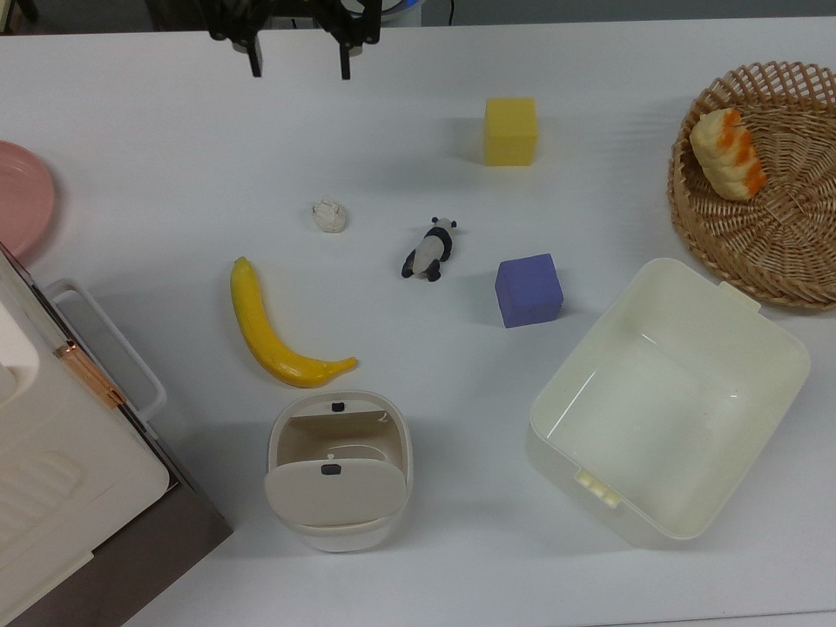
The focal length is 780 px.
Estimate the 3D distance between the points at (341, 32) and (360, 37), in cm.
1.8
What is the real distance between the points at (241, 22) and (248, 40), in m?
0.015
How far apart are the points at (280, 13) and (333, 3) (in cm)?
4.4
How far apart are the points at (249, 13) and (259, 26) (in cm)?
1.3
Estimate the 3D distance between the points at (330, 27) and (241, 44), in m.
0.078
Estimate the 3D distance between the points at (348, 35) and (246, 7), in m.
0.082
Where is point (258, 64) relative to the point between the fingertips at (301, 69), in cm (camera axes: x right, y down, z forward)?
-3.5, 0.1, -1.3
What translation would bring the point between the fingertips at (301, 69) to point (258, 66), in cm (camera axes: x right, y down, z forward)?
-3.5, 0.2, -1.3
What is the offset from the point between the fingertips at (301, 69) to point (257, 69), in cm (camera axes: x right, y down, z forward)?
-3.5, 0.5, -1.5
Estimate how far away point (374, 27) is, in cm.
61.5
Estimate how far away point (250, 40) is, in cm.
62.5
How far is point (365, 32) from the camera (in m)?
0.619
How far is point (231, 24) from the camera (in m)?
0.619
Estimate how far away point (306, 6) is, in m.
0.585
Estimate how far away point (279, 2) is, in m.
0.591
